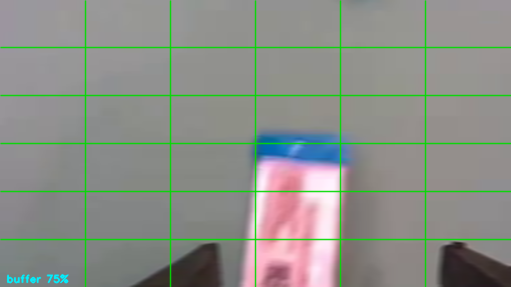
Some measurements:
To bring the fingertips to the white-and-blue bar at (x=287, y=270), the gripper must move 0.012 m to the left, 0.018 m down and 0.026 m forward.
